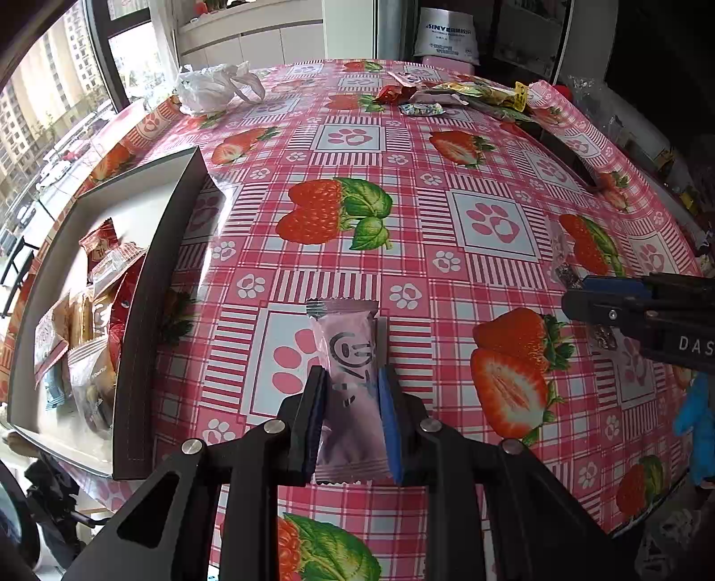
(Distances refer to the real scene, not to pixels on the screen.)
how far between pixel <342, 288> and pixel <326, 204>
=> About 0.077m.
how far behind pixel <544, 423>, depth-wise, is pixel <457, 225>?
=> By about 0.068m.
Report the depth value at pixel <456, 329>.
=> I'd estimate 0.151m.
what is distance of pixel <566, 184> to the camera
=> The depth is 0.227m.
Find the depth of pixel <326, 204>.
=> It's 0.200m away.
How much distance separates the camera from pixel <342, 288>?
=> It's roughly 0.165m from the lens.
How far from the camera would you say pixel <292, 148> is?
=> Roughly 0.243m.
